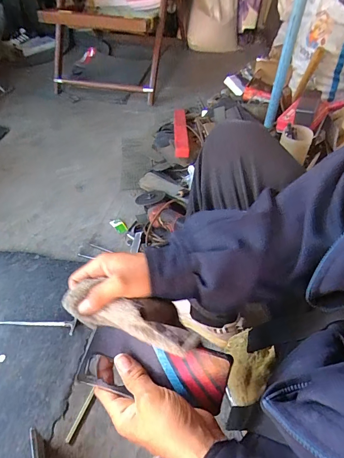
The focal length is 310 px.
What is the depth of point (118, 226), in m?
0.963
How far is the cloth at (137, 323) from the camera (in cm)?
35.2
